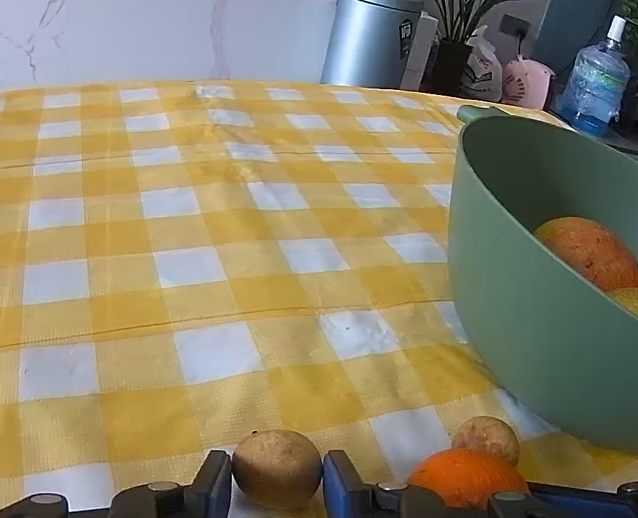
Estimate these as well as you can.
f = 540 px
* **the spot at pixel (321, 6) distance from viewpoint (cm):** 160
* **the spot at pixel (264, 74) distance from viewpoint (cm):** 168
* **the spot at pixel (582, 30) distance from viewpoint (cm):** 231
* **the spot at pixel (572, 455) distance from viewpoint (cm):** 20
